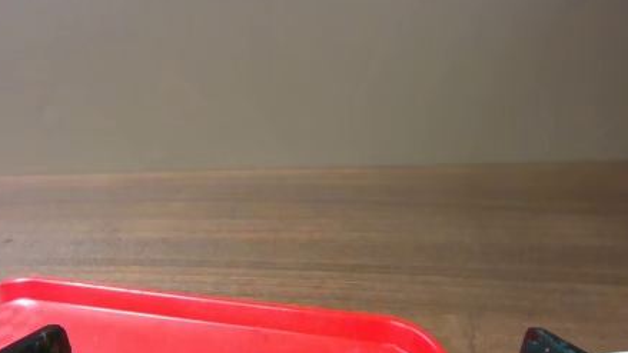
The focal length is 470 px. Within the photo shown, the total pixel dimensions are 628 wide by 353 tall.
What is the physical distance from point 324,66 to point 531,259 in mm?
318

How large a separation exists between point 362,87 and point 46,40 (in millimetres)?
417

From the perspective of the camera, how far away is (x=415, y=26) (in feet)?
1.792

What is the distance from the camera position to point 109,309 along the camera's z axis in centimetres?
38.9

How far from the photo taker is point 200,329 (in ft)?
1.185

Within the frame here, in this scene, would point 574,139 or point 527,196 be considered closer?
point 527,196

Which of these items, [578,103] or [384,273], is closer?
[384,273]

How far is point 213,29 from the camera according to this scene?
22.33 inches

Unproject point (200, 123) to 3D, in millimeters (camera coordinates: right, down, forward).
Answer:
(-153, -72, 623)

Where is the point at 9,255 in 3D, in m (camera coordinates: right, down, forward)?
(-0.329, 0.085, 0.483)

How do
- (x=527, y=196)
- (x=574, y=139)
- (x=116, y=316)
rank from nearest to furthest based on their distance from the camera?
(x=116, y=316) < (x=527, y=196) < (x=574, y=139)

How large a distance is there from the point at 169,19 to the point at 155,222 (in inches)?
9.85

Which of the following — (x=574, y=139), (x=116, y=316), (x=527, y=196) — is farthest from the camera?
(x=574, y=139)

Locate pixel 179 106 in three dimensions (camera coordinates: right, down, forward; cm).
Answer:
(-18.0, -9.4, 61.5)

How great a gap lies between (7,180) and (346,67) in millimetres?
526

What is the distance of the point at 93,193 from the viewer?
60.7cm

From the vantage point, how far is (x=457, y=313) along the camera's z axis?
14.36 inches

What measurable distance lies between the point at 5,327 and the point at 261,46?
398mm

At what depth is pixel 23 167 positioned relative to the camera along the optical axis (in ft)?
2.231

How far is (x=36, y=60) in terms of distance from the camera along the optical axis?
0.604m

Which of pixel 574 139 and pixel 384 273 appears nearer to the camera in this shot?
pixel 384 273

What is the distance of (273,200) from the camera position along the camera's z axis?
21.85 inches

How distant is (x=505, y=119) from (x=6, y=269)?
23.20 inches
